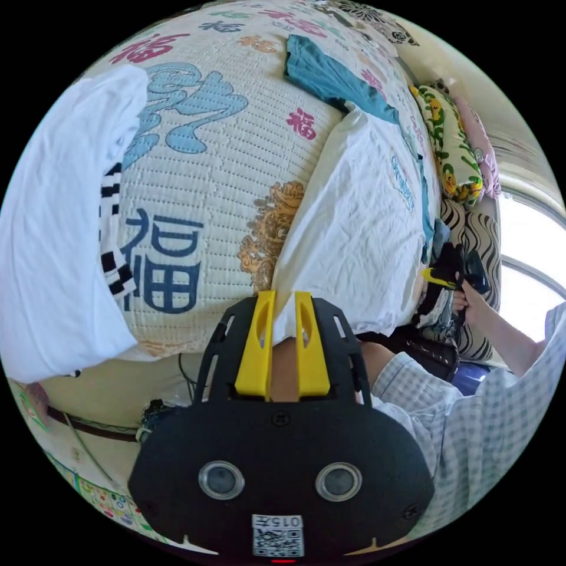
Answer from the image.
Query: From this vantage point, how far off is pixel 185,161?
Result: Around 11.1 cm.
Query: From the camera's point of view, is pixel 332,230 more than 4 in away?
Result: Yes
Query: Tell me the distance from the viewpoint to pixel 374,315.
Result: Roughly 38.3 cm from the viewpoint.
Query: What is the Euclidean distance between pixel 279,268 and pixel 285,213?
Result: Straight line: 6.8 cm.
